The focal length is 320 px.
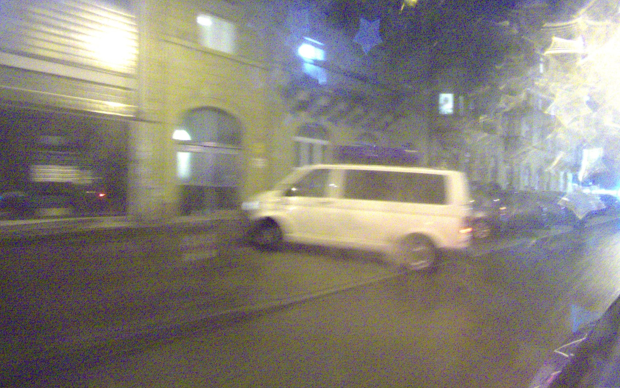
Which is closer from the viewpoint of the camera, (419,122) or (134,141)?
(134,141)

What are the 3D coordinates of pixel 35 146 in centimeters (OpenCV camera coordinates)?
(-695, -115, 805)

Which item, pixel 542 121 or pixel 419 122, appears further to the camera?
pixel 542 121

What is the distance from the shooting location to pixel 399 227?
6.14 m

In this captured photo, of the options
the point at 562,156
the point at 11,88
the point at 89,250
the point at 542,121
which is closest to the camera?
the point at 89,250

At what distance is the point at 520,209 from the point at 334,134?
7454 mm

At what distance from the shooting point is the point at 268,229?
6866mm

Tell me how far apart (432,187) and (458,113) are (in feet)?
50.0

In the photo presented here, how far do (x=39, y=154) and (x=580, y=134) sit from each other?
169ft

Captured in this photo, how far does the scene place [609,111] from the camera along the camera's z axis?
7753 centimetres

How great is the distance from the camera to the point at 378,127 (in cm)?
1543

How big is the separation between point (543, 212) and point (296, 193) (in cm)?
1296

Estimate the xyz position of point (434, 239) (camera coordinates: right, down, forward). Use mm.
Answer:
(2313, 807, 6057)

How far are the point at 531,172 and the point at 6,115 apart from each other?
3636cm

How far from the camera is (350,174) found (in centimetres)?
653

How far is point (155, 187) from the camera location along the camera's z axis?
832 cm

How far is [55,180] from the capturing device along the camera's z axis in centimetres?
826

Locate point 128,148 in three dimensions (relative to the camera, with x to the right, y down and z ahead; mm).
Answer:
(-5315, -1282, 9385)

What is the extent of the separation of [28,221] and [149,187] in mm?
2855

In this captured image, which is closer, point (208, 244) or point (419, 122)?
point (208, 244)

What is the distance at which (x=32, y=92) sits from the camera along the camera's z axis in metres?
8.00

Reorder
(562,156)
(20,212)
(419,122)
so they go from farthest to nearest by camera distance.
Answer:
1. (562,156)
2. (419,122)
3. (20,212)

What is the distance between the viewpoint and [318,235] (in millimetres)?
6582
